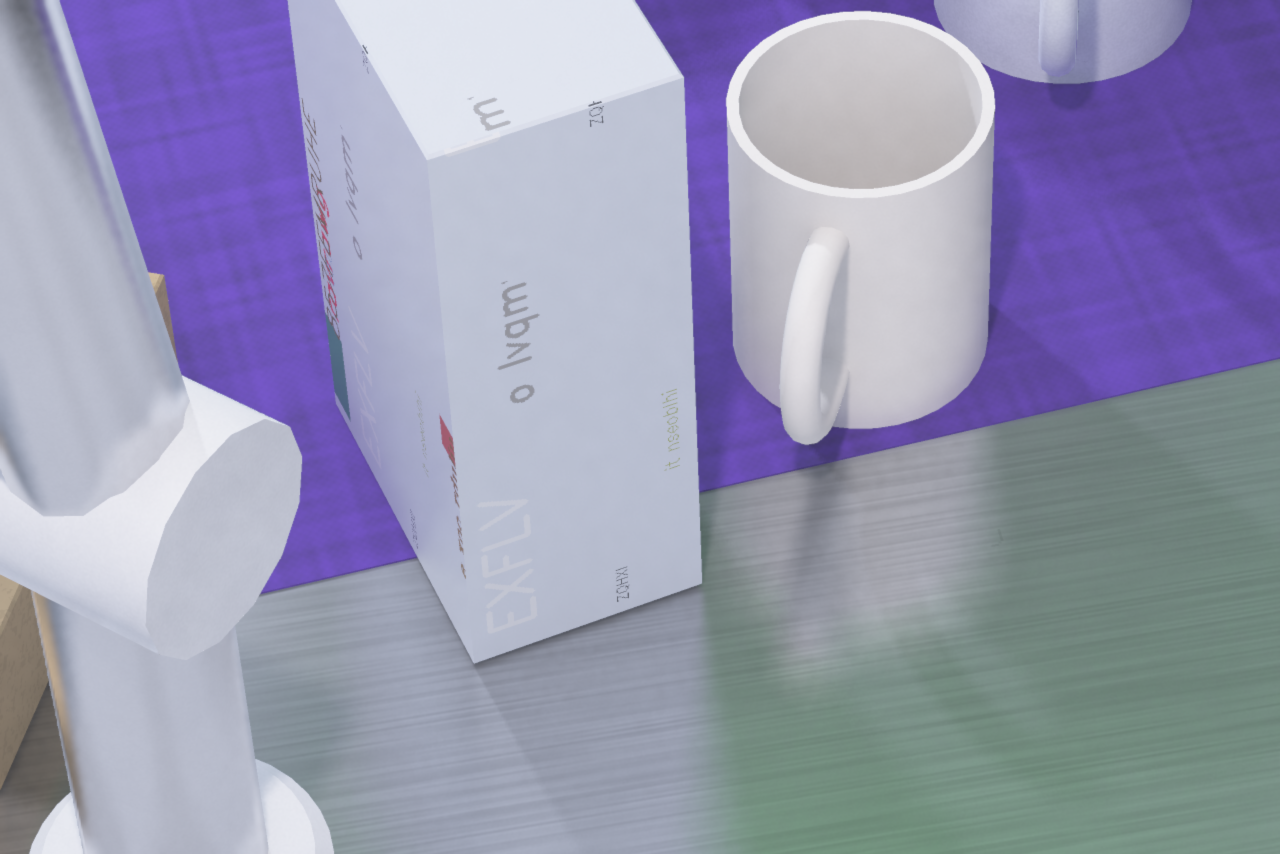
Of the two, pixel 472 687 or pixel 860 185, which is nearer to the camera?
pixel 472 687

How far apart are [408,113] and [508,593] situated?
15.3cm

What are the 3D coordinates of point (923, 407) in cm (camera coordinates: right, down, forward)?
(7.2, -0.5, 120.6)

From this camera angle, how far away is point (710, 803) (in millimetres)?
1128

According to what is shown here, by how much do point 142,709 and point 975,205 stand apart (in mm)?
275

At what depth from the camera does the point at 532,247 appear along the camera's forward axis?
1.063 m

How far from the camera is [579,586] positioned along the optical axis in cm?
115.4

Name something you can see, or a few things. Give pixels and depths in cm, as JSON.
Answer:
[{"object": "box", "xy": [510, 296], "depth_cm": 107.1}]

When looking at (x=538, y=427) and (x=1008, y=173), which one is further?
(x=1008, y=173)

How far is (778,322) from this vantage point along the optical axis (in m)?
1.189

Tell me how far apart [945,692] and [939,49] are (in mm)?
163

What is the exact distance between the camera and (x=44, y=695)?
1.157 meters

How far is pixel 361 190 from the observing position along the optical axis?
1.104 m

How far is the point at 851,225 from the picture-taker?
45.36 inches

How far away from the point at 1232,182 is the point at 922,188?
0.146 meters

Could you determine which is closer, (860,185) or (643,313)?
(643,313)

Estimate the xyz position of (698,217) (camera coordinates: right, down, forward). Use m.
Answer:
(0.016, -0.056, 1.260)

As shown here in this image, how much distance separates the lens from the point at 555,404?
1.103 m
